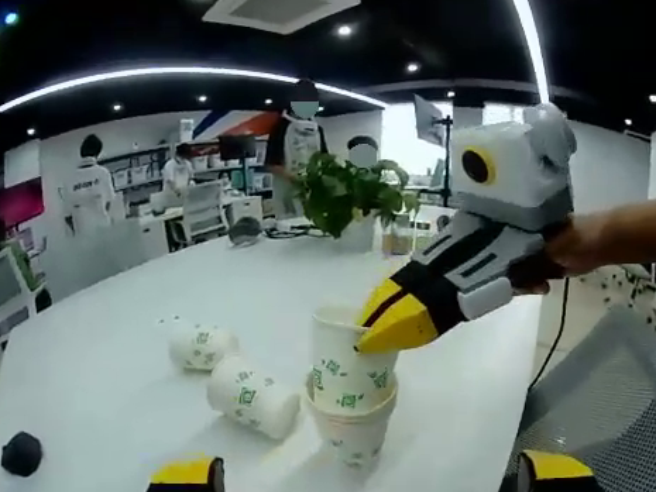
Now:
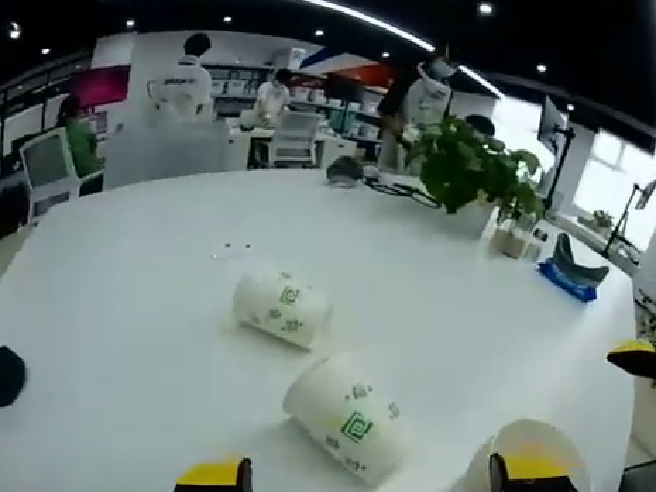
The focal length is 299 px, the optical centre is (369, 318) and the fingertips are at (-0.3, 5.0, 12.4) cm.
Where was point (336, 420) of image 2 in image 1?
[235, 398]
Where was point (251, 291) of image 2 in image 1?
[179, 344]
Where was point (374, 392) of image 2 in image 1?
[255, 374]
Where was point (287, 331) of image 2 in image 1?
[209, 363]
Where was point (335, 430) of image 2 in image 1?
[236, 403]
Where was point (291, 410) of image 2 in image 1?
[217, 408]
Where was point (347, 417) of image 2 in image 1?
[240, 393]
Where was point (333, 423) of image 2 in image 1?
[234, 401]
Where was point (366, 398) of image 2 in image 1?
[249, 378]
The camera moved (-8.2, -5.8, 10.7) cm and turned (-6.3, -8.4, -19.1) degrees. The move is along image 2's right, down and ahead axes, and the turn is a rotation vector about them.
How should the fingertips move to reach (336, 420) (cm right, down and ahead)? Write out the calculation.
Same point in image 1: (235, 398)
Lens distortion: large, but it mostly cancels out here
Corrected for the turn = (235, 398) rotated by (6.3, 8.4, 19.1) degrees = (274, 323)
Parallax in y = 323 - 420 = -97 px
Pixels from centre = 323 - 318 = 5 px
Depth = (focal length * move down - pixels from centre * move ahead) / parallax = (299 * (-5.8) - 5 * 10.7) / (-97) = (-1734.2 - 53.5) / (-97) = -1787.7 / (-97) = 18.4 cm
Right of the camera: about -2.1 cm
Down from the camera: about 6.6 cm
From the fingertips = (right, down, depth) - fingertips = (-2.1, 6.6, 18.4) - (-0.3, 5.0, 12.4) = (-1.8, 1.6, 6.0) cm
Between the fingers? no
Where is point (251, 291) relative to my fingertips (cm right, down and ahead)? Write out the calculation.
Same point in image 1: (179, 344)
Lens distortion: too large to triangulate
Depth: about 25.8 cm
Right of the camera: about -10.8 cm
Down from the camera: about -2.5 cm
From the fingertips = (right, down, depth) - fingertips = (-10.8, -2.5, 25.8) - (-0.3, 5.0, 12.4) = (-10.5, -7.5, 13.4) cm
Between the fingers? no
